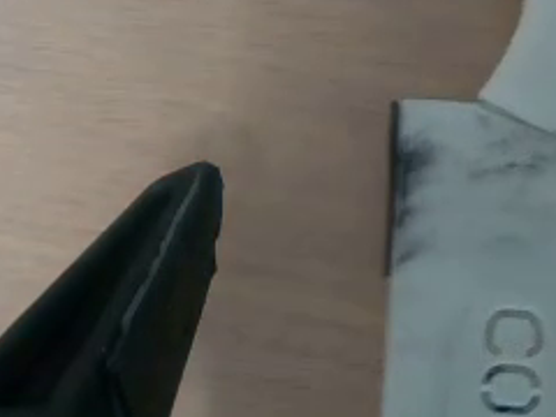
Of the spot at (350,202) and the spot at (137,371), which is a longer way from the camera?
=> the spot at (350,202)
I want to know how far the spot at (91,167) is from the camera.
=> 17.3 cm
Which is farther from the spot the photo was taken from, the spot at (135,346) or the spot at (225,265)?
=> the spot at (225,265)
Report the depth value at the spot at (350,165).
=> 15.9 cm
